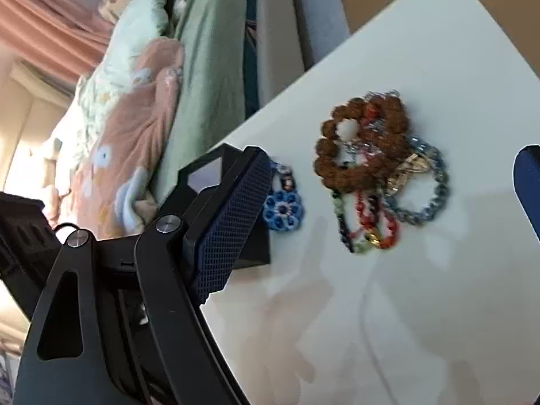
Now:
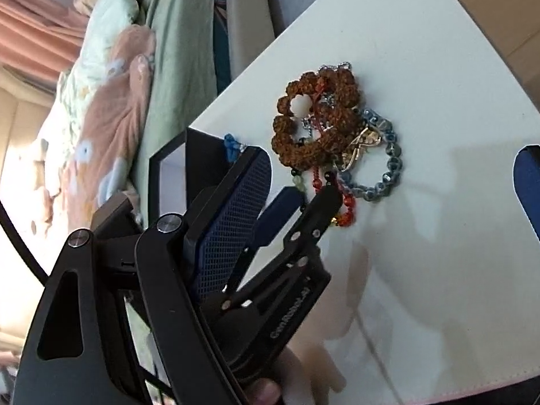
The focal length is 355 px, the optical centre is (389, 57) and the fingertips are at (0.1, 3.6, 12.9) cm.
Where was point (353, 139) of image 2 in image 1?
[400, 165]
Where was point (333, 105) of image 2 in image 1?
[381, 131]
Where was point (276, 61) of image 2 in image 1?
[319, 85]
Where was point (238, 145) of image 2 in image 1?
[275, 164]
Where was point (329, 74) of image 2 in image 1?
[379, 101]
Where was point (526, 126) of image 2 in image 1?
out of view
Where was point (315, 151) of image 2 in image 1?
[362, 175]
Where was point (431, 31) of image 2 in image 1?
[479, 64]
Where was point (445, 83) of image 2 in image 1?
[494, 115]
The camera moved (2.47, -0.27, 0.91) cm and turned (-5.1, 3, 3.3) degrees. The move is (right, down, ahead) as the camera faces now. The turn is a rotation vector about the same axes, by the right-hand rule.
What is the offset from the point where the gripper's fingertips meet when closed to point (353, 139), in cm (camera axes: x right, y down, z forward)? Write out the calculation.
In image 1: (400, 165)
Lens distortion: small
With the camera's turn undone = (400, 165) rotated by (5.1, -3, -3.3) degrees = (387, 131)
Shift in x = 387 - 353 = 34 px
Pixels from centre = 387 - 389 = -2 px
Depth = (focal length * move right - pixels from centre * move ahead) / shift = (355 * 2.47 - (-2) * 0.91) / 34 = (876.85 - (-1.82)) / 34 = 878.67 / 34 = 25.8 cm
Right of the camera ≈ -2.7 cm
Down from the camera ≈ 6.2 cm
Offset = (right, down, depth) - fingertips = (-2.7, 6.2, 25.8) - (0.1, 3.6, 12.9) = (-2.8, 2.6, 12.9) cm
Between the fingers? no
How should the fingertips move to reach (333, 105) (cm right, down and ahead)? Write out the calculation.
In image 1: (381, 131)
Lens distortion: small
With the camera's turn undone = (381, 131) rotated by (5.1, -3, -3.3) degrees = (366, 100)
Shift in x = 366 - 333 = 33 px
Pixels from centre = 366 - 389 = -23 px
Depth = (focal length * move right - pixels from centre * move ahead) / shift = (355 * 2.47 - (-23) * 0.91) / 33 = (876.85 - (-20.93)) / 33 = 897.78 / 33 = 27.2 cm
Right of the camera ≈ -4.4 cm
Down from the camera ≈ 3.8 cm
Offset = (right, down, depth) - fingertips = (-4.4, 3.8, 27.2) - (0.1, 3.6, 12.9) = (-4.5, 0.2, 14.3) cm
Between the fingers? no
